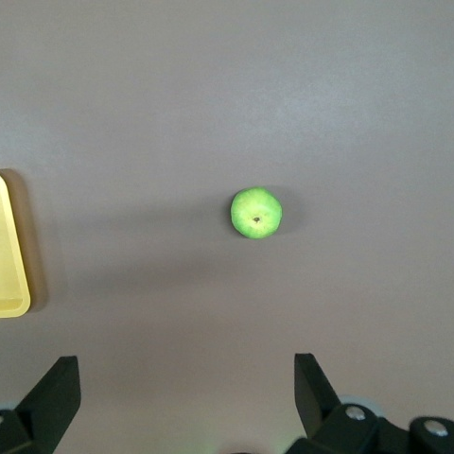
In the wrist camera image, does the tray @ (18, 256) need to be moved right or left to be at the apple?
right

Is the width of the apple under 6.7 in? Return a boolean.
true

